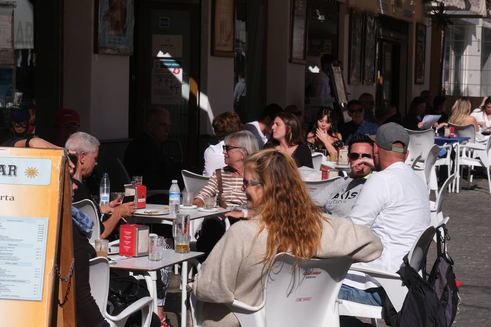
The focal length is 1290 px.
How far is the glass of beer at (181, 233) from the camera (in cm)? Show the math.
Endpoints: (181, 213), (181, 253)
Real size ≈ 23.4 cm
Size in pixels = 253 - 213 = 40 px
Depth = focal length * real size / size in pixels = 1290 * 23.4 / 40 = 754.6 cm
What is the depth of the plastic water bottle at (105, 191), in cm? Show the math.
Endpoints: (104, 172), (104, 204)
Real size ≈ 24.7 cm
Size in pixels = 204 - 172 = 32 px
Depth = focal length * real size / size in pixels = 1290 * 24.7 / 32 = 995.7 cm
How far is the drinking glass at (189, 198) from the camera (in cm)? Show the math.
Endpoints: (188, 191), (188, 206)
Real size ≈ 12.2 cm
Size in pixels = 206 - 191 = 15 px
Depth = focal length * real size / size in pixels = 1290 * 12.2 / 15 = 1049.2 cm
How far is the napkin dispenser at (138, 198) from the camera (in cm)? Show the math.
Endpoints: (137, 184), (137, 208)
Real size ≈ 19.0 cm
Size in pixels = 208 - 184 = 24 px
Depth = focal length * real size / size in pixels = 1290 * 19.0 / 24 = 1021.2 cm
